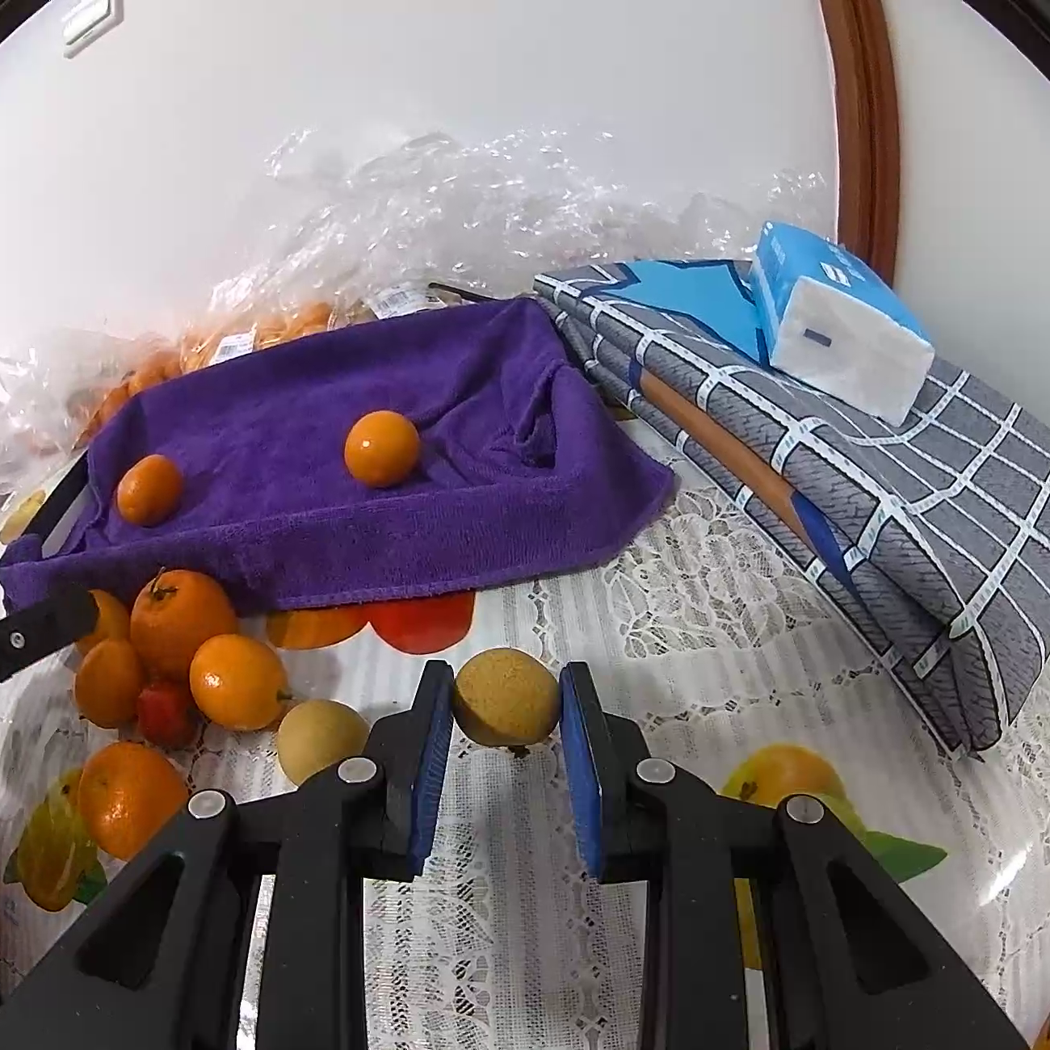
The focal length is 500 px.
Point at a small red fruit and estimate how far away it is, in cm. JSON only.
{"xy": [166, 711], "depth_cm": 13.1}
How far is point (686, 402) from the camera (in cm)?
19.4
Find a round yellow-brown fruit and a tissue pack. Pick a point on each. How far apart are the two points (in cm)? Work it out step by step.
Round yellow-brown fruit: at (506, 699), depth ~ 10.3 cm
Tissue pack: at (837, 340), depth ~ 18.8 cm
Offset across the image ~ 21.0 cm
Depth offset = 18.8 - 10.3 = 8.5 cm
Total distance = sqrt(offset across the image**2 + depth offset**2) = sqrt(21.0**2 + 8.5**2) = 22.7 cm
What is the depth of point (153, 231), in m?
0.347
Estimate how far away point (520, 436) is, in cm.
20.1
